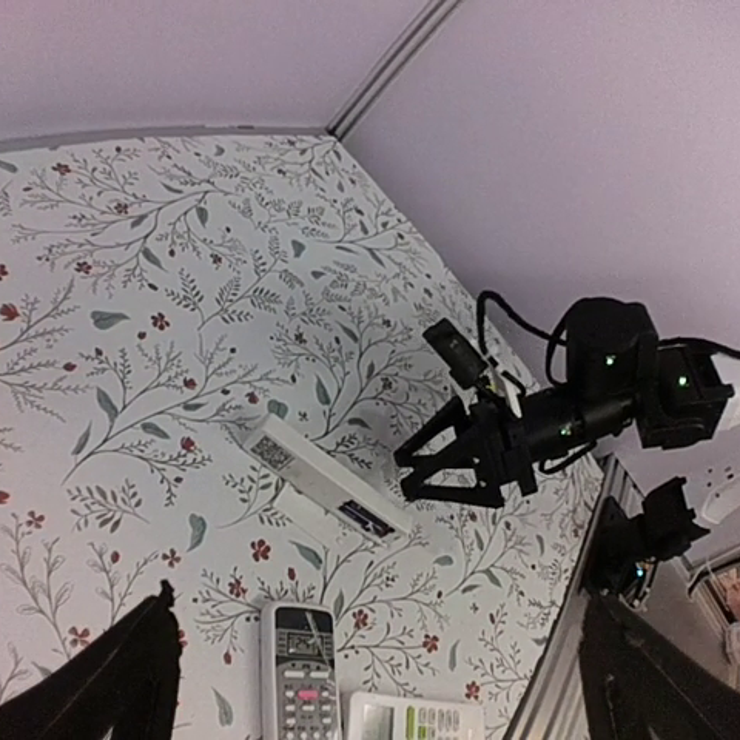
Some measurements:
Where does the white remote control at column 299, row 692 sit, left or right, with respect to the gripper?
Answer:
left
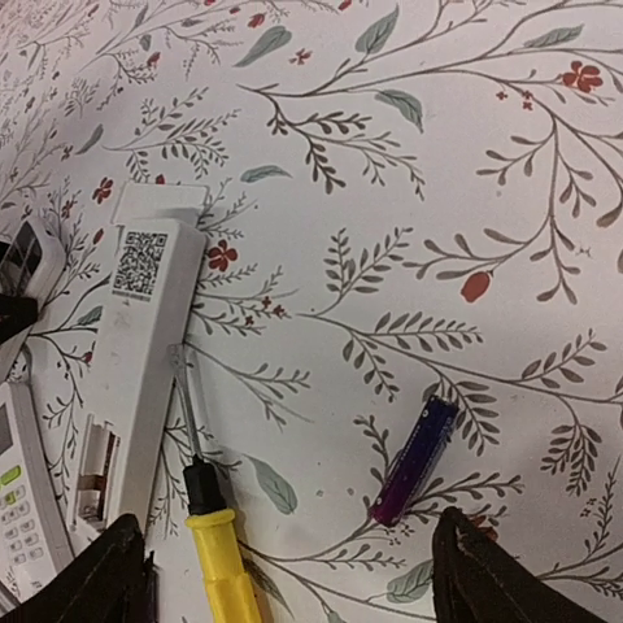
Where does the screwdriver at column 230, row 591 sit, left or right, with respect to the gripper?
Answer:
left
